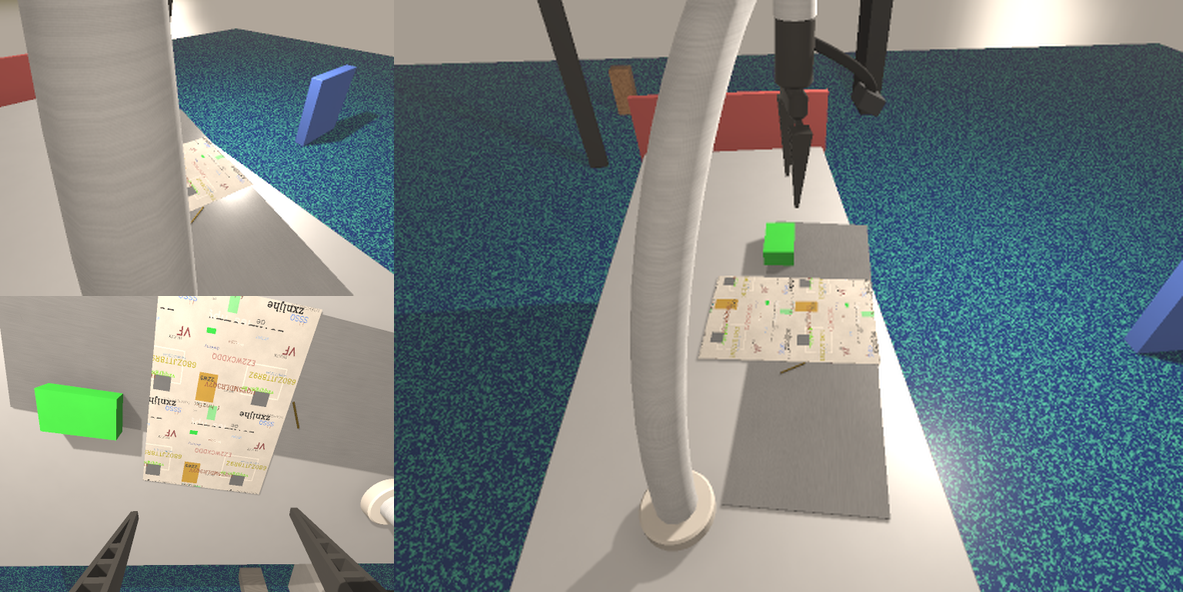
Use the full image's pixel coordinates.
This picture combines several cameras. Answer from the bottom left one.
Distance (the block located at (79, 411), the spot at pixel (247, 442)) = 25.3 centimeters
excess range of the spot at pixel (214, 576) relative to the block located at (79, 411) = 127.9 centimeters
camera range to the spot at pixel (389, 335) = 31.9 centimeters
